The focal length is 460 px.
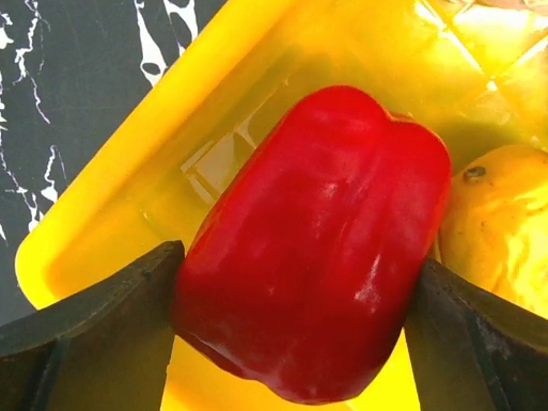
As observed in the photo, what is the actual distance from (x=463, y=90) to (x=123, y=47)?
12.3cm

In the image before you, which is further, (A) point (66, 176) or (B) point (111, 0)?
(A) point (66, 176)

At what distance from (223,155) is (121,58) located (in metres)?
0.053

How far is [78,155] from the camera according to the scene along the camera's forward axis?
0.201 meters

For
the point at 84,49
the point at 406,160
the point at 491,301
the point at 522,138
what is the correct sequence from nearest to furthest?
1. the point at 491,301
2. the point at 406,160
3. the point at 522,138
4. the point at 84,49

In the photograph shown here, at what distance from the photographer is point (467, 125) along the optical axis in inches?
5.95

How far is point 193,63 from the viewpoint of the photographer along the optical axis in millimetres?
113

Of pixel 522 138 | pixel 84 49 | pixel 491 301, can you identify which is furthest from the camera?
pixel 84 49

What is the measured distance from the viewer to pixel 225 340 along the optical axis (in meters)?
0.114

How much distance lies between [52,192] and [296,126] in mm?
149

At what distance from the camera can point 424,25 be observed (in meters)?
0.141

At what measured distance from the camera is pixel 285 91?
162 millimetres

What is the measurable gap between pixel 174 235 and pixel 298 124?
0.101 m

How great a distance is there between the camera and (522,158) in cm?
12.5

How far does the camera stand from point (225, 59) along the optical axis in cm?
11.3

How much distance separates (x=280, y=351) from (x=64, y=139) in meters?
0.140

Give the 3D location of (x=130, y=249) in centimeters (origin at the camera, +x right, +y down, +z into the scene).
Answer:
(-5.6, 1.7, 18.4)

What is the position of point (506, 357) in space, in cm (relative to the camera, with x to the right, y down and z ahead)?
(3.4, 2.2, 6.5)

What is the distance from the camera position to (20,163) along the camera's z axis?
21.0cm

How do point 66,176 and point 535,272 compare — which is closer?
point 535,272

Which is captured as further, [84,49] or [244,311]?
[84,49]

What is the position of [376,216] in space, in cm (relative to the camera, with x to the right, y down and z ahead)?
(2.5, 0.3, 11.0)

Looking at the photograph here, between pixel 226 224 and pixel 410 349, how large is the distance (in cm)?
5.7
